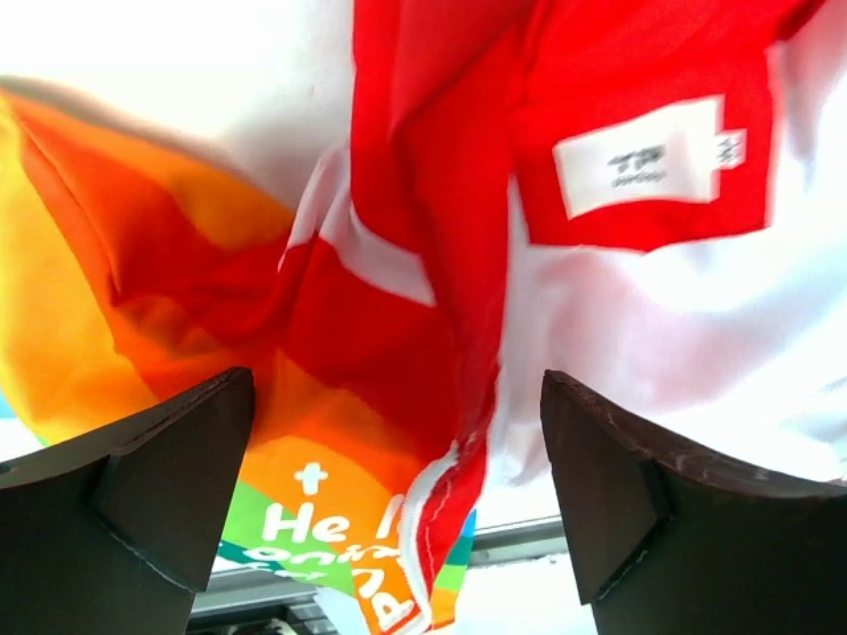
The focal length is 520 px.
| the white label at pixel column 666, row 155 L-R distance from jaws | 0.086m right |
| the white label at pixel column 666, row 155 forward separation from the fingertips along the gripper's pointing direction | 0.066m |
